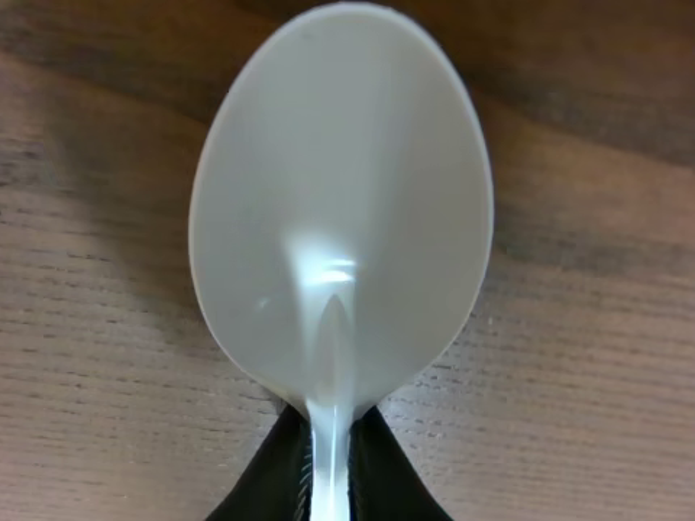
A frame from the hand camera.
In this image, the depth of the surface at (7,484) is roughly 10.9 centimetres.
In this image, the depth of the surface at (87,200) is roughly 6.7 centimetres.
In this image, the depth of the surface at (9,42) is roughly 5.4 centimetres.
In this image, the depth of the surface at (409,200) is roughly 6.7 centimetres.
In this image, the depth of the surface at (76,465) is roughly 10.5 centimetres.
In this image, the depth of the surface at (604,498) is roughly 11.9 centimetres.
